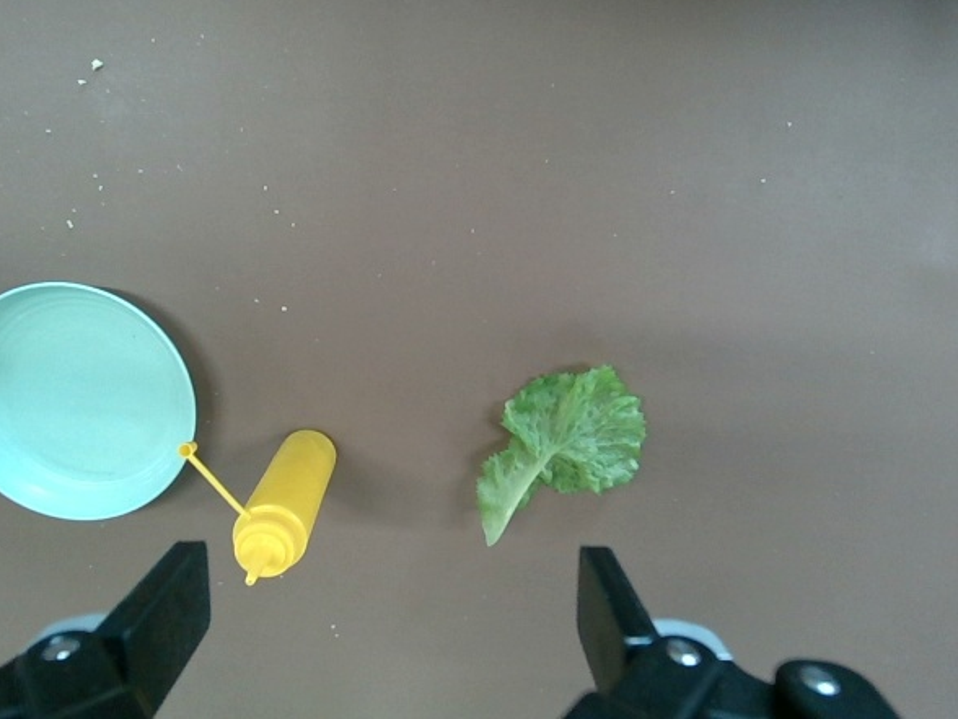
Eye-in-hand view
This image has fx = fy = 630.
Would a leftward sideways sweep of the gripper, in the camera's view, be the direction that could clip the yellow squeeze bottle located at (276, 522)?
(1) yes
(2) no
1

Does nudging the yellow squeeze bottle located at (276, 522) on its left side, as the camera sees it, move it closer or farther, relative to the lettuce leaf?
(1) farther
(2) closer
2

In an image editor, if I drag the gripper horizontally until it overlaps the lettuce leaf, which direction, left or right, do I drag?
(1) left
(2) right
2

